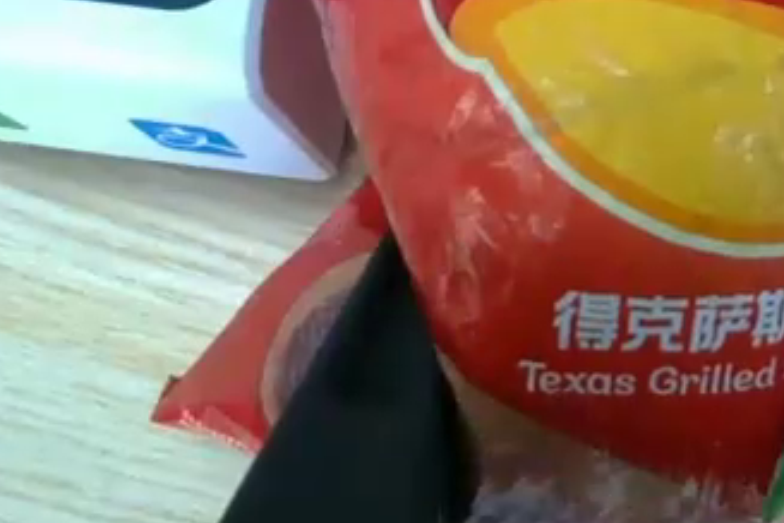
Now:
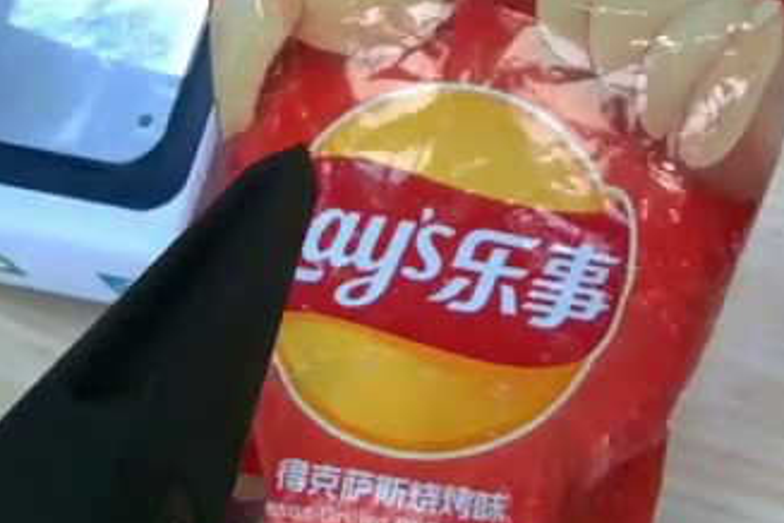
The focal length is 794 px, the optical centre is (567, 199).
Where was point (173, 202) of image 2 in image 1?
out of view
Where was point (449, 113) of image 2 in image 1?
out of view
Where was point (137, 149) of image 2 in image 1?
out of view
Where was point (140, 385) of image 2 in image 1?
on the gripper
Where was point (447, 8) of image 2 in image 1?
out of view
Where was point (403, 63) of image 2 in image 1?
out of view
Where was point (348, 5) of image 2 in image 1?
out of view
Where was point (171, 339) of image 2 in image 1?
on the gripper
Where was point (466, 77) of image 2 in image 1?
out of view
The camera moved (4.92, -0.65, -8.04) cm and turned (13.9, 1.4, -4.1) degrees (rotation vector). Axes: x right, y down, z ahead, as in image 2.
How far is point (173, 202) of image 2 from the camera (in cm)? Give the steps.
In image 1: out of view, so can't triangulate
Estimated depth ~ 20.9 cm
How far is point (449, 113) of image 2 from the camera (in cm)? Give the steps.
In image 1: out of view, so can't triangulate
Estimated depth ~ 17.0 cm
